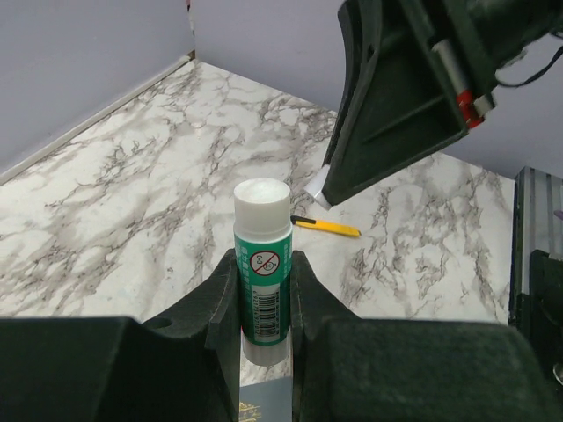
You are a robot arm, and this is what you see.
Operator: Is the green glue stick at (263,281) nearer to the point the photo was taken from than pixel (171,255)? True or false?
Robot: True
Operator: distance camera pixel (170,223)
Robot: 19.0 inches
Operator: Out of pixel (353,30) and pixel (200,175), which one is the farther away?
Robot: Pixel (200,175)
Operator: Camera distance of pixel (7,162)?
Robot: 20.3 inches
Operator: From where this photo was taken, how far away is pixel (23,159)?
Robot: 20.8 inches
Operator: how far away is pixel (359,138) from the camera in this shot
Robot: 7.5 inches
